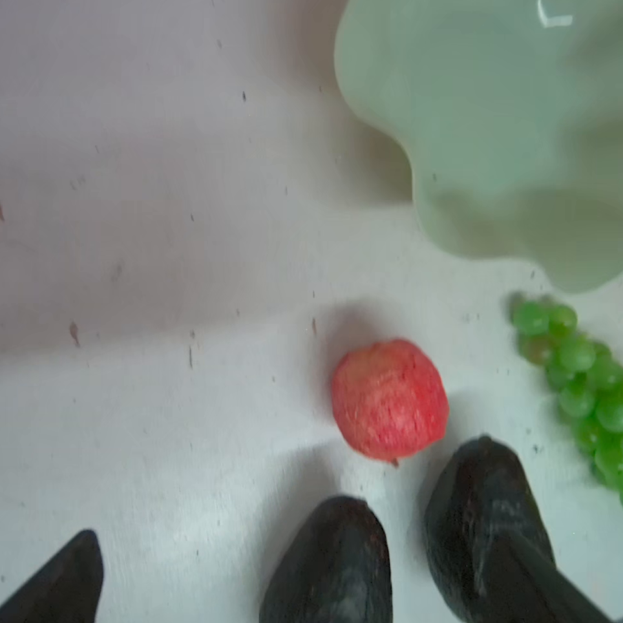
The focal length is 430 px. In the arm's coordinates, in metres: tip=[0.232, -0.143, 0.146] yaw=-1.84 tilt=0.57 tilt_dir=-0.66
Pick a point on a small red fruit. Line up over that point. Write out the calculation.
Small red fruit: pixel (388, 395)
Where the gripper would land: (223, 432)
Gap right in the picture ≈ 0.067 m
Gap up in the picture ≈ 0.023 m
Picture right, in the arm's axes = (cos(yaw), sin(yaw)) = (cos(-1.84), sin(-1.84)) = (-0.266, -0.964)
Picture up, in the arm's axes = (-sin(yaw), cos(yaw)) = (0.964, -0.266)
Move = gap right · picture right + gap up · picture up = 0.067 · (-0.266, -0.964) + 0.023 · (0.964, -0.266) = (0.004, -0.071) m
Target = tip + move = (0.232, -0.143) + (0.004, -0.071) = (0.236, -0.214) m
Distance to move = √(0.004² + (-0.071)²) = 0.071 m
Lined up before moving (within 0.02 m)? 0.071 ≥ 0.02, so no
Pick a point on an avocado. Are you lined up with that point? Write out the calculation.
Avocado: pixel (327, 613)
Where the gripper would land: (223, 432)
Gap right in the picture ≈ 0.041 m
Gap up in the picture ≈ -0.065 m
Picture right, in the arm's axes = (cos(yaw), sin(yaw)) = (cos(-1.84), sin(-1.84)) = (-0.266, -0.964)
Picture up, in the arm's axes = (-sin(yaw), cos(yaw)) = (0.964, -0.266)
Move = gap right · picture right + gap up · picture up = 0.041 · (-0.266, -0.964) + (-0.065) · (0.964, -0.266) = (-0.074, -0.022) m
Target = tip + move = (0.232, -0.143) + (-0.074, -0.022) = (0.158, -0.165) m
Distance to move = √((-0.074)² + (-0.022)²) = 0.077 m
Lined up (within 0.02 m)? 0.077 ≥ 0.02, so no
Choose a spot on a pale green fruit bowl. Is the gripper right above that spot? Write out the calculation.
Pale green fruit bowl: pixel (530, 53)
Where the gripper would land: (223, 432)
Gap right in the picture ≈ 0.187 m
Gap up in the picture ≈ 0.212 m
Picture right, in the arm's axes = (cos(yaw), sin(yaw)) = (cos(-1.84), sin(-1.84)) = (-0.266, -0.964)
Picture up, in the arm's axes = (-sin(yaw), cos(yaw)) = (0.964, -0.266)
Move = gap right · picture right + gap up · picture up = 0.187 · (-0.266, -0.964) + 0.212 · (0.964, -0.266) = (0.155, -0.237) m
Target = tip + move = (0.232, -0.143) + (0.155, -0.237) = (0.387, -0.380) m
Distance to move = √(0.155² + (-0.237)²) = 0.283 m
Lined up (within 0.02 m)? 0.283 ≥ 0.02, so no
